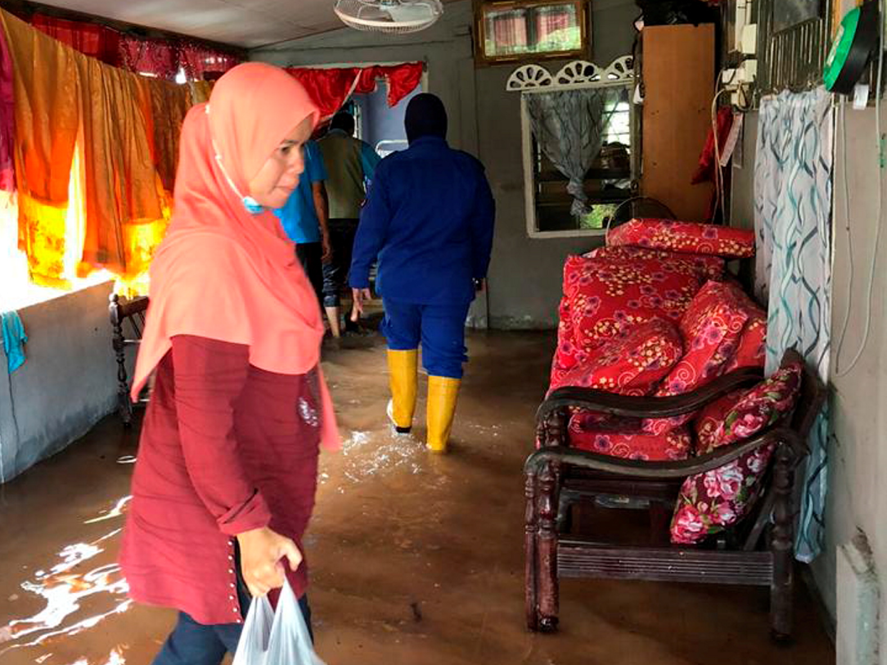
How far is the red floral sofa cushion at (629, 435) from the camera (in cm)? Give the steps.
Endpoints: (568, 433), (691, 441)
Physical span: about 38.6 cm
Apparent span = sqrt((691 - 568)^2 + (441 - 433)^2) = 123 px
Focal length: about 910 px
Depth = focal length * physical span / apparent span = 910 * 38.6 / 123 = 285.6 cm
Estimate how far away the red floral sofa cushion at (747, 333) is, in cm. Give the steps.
Endpoints: (744, 295), (734, 371)
Physical span: about 24.3 cm
Apparent span = sqrt((744 - 734)^2 + (371 - 295)^2) = 77 px
Depth = focal length * physical span / apparent span = 910 * 24.3 / 77 = 287.2 cm
